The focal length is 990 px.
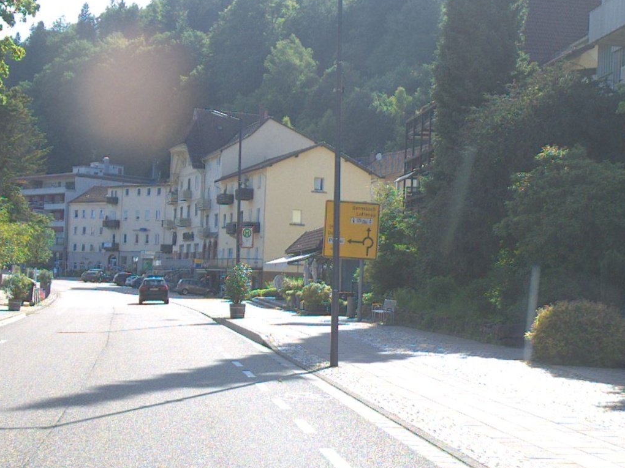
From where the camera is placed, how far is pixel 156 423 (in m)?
10.6

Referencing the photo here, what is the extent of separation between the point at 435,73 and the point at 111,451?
3054cm

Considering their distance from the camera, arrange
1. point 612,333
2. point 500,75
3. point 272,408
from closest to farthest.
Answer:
point 272,408, point 612,333, point 500,75

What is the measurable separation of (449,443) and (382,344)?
13.7m

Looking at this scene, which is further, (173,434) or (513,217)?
(513,217)

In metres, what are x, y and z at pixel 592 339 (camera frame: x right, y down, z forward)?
(5.33, 1.93, 18.94)

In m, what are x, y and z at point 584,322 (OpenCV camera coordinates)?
(5.25, 1.64, 19.17)

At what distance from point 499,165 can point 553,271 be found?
20.4 feet

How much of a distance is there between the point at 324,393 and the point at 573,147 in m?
18.0

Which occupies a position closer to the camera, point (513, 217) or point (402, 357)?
point (402, 357)

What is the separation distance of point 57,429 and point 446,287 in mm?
22706

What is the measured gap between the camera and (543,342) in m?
19.3

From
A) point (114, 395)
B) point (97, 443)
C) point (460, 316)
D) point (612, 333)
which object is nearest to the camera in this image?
point (97, 443)

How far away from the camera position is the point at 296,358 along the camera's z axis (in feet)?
65.0

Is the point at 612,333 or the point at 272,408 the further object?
the point at 612,333

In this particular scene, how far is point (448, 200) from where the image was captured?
3083cm

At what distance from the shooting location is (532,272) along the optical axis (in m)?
25.1

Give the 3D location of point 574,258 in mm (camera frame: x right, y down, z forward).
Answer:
(6252, 563, 23751)

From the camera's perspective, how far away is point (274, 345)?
23053 mm

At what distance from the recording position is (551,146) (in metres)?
26.0

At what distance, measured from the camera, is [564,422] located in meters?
11.4

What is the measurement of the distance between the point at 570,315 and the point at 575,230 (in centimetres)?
471

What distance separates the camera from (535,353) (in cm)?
1962
